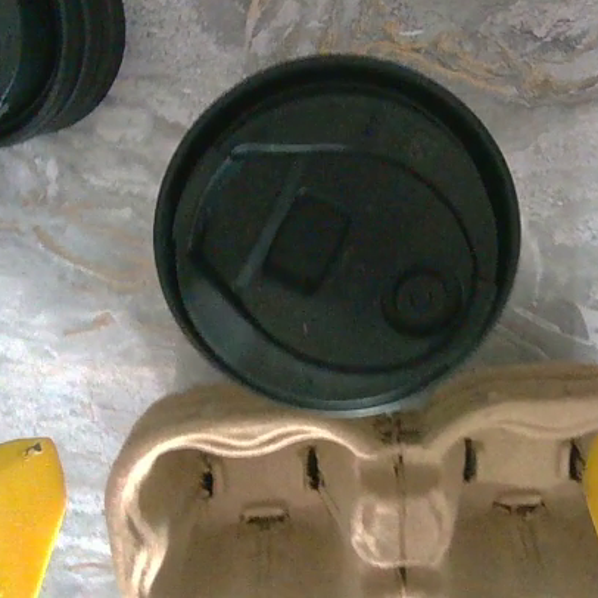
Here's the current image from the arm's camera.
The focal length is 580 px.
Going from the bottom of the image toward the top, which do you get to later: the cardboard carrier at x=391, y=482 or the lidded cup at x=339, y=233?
The lidded cup.
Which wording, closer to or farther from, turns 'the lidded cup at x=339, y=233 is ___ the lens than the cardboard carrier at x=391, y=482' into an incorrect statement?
Farther from.
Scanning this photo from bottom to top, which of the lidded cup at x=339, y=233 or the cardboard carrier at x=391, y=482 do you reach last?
The lidded cup.
